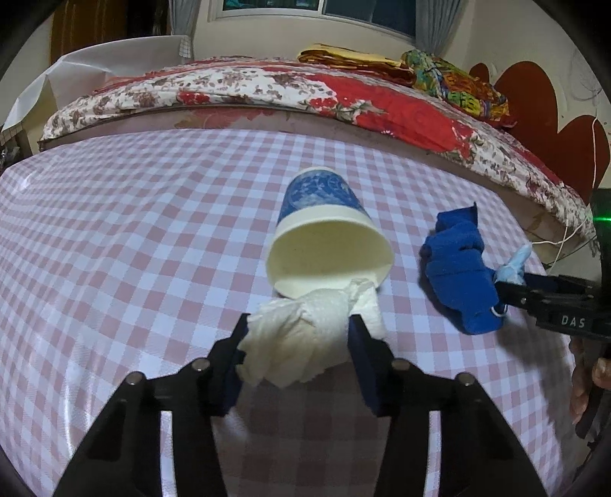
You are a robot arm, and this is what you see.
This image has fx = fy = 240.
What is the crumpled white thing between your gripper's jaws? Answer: It looks like a crumpled tissue or paper napkin.
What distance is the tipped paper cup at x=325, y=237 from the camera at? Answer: I'd estimate 11.3 cm.
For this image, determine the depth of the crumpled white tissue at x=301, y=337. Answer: Roughly 10.3 cm from the viewpoint.
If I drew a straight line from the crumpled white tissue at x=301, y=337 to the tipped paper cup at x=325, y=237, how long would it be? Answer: Straight line: 4.9 cm.
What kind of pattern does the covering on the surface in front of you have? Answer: A checkered pattern
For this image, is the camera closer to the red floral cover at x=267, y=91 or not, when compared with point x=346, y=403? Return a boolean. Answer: False
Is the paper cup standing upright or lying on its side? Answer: The paper cup is lying on its side.
